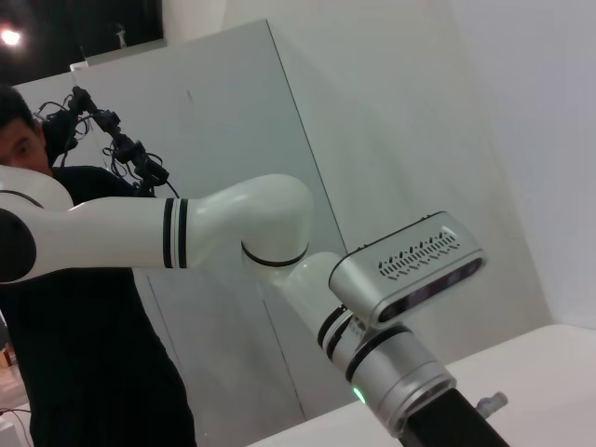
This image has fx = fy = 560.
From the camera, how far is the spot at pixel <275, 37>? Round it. 2.1 m
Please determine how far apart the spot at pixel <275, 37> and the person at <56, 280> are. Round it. 1.4 m
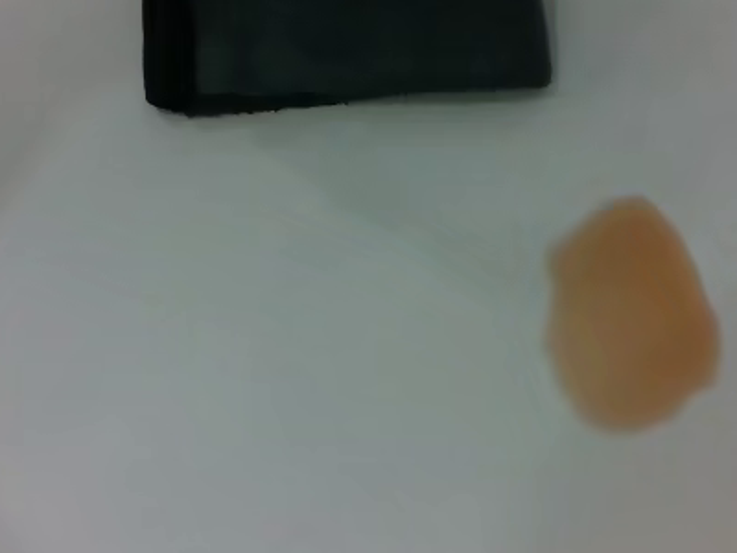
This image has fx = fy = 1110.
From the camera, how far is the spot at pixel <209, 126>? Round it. 0.3 m
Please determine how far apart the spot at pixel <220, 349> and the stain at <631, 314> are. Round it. 0.1 m
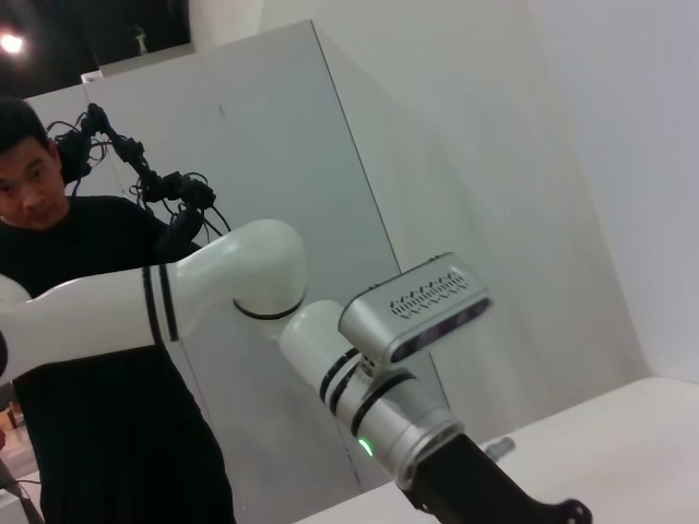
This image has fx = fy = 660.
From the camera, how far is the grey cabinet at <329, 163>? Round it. 2.1 m
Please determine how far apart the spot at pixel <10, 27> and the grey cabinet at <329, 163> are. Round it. 4.1 m
